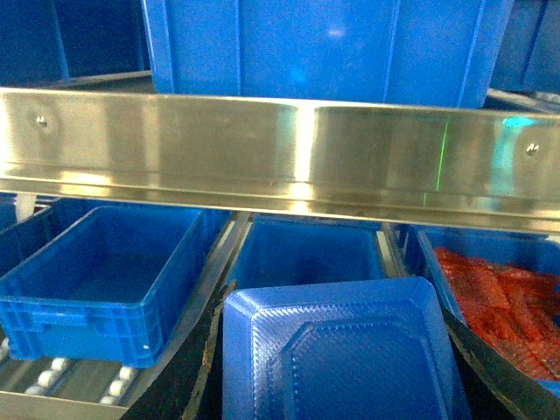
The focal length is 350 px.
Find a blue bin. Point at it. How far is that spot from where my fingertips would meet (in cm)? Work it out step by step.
Where the fingertips would meet: pixel (318, 298), depth ≈ 10.0 cm
Blue bin: pixel (353, 349), depth ≈ 6.6 cm
Ahead = object depth − fingertip depth = 6.6 − 10.0 = -3.4 cm
Right of the fingertips ≈ 0.3 cm
Down from the fingertips ≈ 0.2 cm
Distance = √(ahead² + right² + down²) = √((-3.4)² + 0.3² + 0.2²) = 3.4 cm
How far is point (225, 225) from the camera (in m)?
1.194
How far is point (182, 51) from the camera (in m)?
0.314
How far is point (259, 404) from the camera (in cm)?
6.3
